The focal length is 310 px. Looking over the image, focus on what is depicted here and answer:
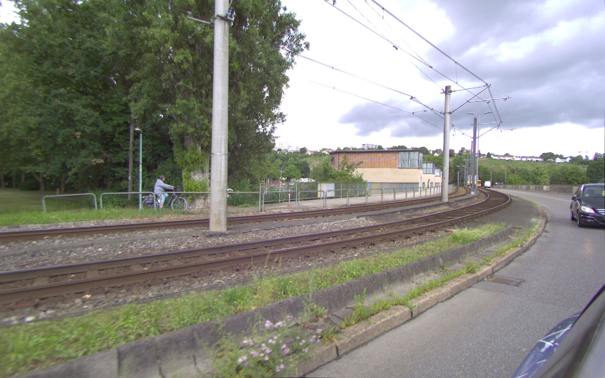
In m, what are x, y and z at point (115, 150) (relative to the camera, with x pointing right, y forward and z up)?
(-10.86, 18.58, 2.00)

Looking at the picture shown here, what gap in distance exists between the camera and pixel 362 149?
151ft

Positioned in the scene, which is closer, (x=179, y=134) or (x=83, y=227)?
(x=83, y=227)

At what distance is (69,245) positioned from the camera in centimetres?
611

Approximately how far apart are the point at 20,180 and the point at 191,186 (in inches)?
3479

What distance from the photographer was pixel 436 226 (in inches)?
362

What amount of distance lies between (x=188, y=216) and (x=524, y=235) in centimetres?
1072

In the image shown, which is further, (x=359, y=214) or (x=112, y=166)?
(x=112, y=166)

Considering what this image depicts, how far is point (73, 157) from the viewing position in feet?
53.2

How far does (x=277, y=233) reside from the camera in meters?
8.56

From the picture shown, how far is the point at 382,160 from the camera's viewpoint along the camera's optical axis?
44.8 meters

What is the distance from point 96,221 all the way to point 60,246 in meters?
4.39

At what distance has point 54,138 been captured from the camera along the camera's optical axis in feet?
53.9

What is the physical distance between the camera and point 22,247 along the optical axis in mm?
6195

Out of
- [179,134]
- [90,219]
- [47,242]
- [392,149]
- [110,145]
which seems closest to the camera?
[47,242]

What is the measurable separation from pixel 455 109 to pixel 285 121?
1143 centimetres

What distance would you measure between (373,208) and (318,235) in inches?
294

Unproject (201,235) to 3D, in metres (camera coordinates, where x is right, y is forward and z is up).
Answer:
(-2.35, 7.58, -1.16)

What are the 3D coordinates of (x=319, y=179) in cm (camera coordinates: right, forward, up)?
(182, 2668, 50)

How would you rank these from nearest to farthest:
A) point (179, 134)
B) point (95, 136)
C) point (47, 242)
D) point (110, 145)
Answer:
point (47, 242)
point (179, 134)
point (95, 136)
point (110, 145)

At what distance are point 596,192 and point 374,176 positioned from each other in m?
32.7

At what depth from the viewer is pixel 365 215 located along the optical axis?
475 inches

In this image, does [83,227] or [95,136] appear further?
[95,136]
